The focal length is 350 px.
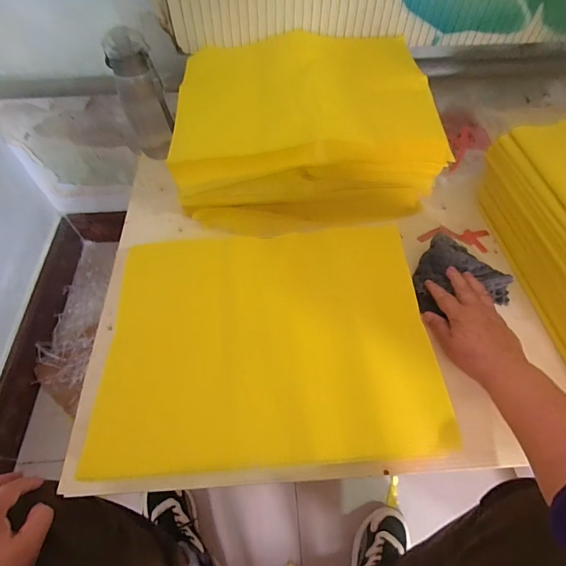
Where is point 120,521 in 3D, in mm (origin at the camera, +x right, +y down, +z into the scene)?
(-207, 303, 438)

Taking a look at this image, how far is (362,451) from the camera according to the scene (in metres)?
0.327

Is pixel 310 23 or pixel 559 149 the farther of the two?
pixel 310 23

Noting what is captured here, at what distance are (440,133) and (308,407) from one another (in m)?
0.394

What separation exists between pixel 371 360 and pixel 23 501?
1.250ft

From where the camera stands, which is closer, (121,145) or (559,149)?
(559,149)

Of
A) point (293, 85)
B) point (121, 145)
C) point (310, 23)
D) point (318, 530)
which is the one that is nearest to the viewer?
point (293, 85)

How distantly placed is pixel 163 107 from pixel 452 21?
50.4cm

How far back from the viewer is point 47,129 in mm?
796

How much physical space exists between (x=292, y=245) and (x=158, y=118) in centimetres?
35.0

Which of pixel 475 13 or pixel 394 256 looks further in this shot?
pixel 475 13

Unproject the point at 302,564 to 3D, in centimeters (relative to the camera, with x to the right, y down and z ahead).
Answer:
(3.6, 53.0, 65.0)

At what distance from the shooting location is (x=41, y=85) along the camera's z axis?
2.294ft

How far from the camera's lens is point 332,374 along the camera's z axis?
0.370 meters

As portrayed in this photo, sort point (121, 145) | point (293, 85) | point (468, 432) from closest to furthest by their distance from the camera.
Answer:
point (468, 432), point (293, 85), point (121, 145)

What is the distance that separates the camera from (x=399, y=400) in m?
0.345

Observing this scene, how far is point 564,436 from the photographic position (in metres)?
0.284

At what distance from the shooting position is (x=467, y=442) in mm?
379

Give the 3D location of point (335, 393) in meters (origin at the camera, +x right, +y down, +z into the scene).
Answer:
(0.054, 0.115, 0.358)

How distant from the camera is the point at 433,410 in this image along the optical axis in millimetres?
337

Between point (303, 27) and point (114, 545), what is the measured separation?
0.787m

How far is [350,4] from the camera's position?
54.6 centimetres

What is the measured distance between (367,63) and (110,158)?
25.49 inches
